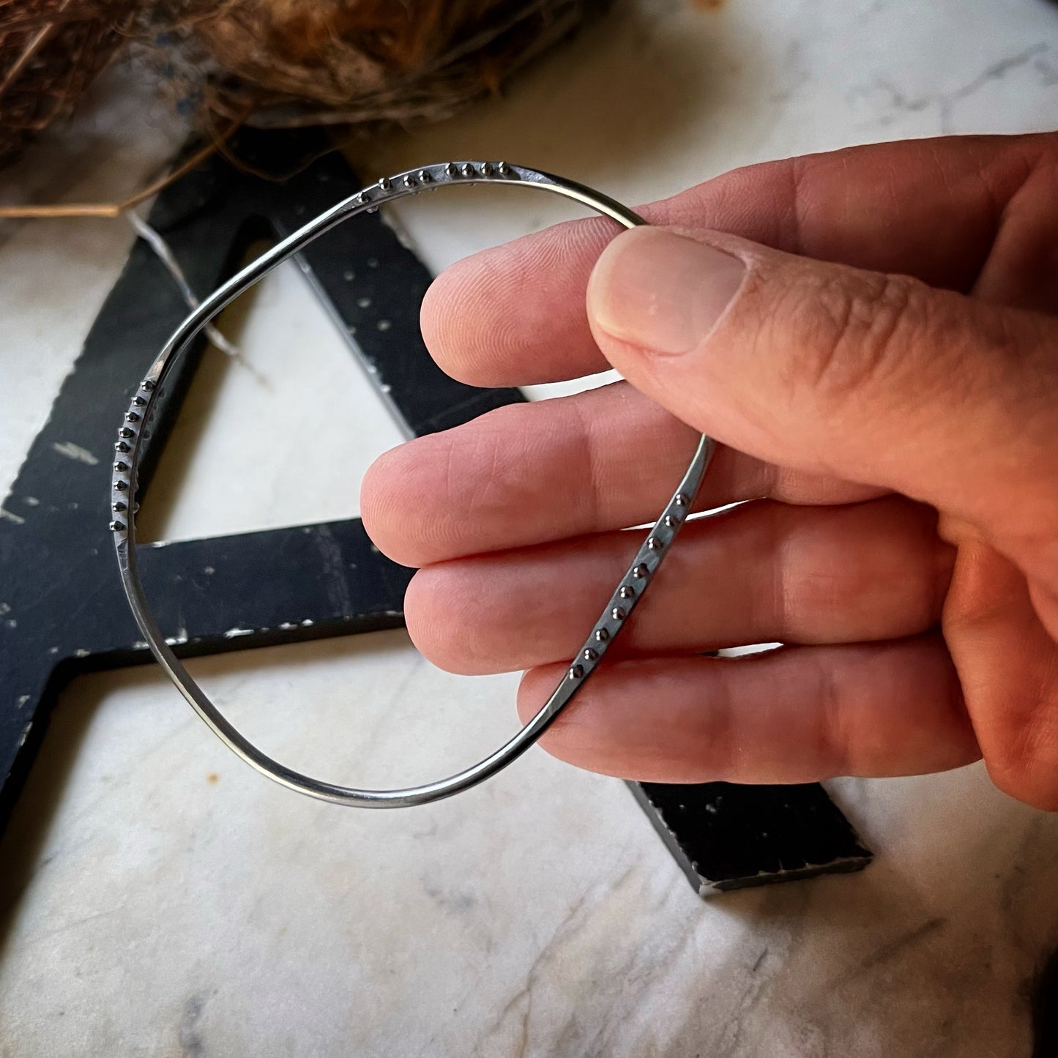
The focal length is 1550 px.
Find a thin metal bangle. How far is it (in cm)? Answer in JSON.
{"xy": [206, 315], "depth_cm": 17.0}
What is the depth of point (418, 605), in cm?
17.0
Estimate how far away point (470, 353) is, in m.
0.17
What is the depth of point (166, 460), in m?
0.20
